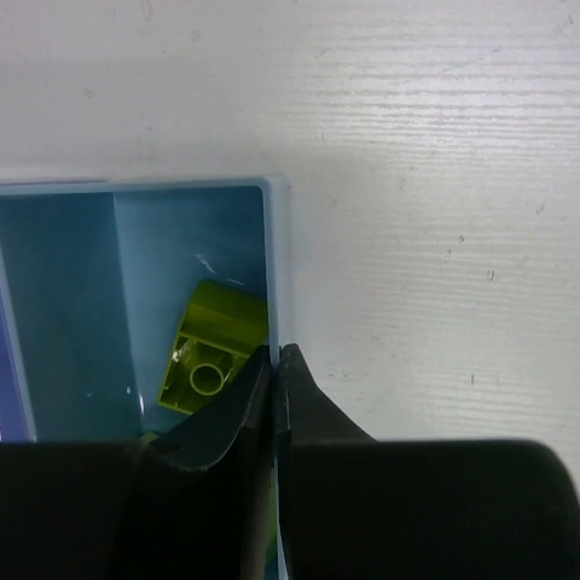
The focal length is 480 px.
<question>In this photo, is the gripper on the right or the left side of the light blue bin located at (102, 262)? Return JSON.</question>
<answer>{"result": "right"}</answer>
<question>Along the gripper's pointing axis, does a displacement of 3cm bring the fingertips beyond the plane level with the light blue bin located at (102, 262)? Return JSON.</question>
<answer>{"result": false}</answer>
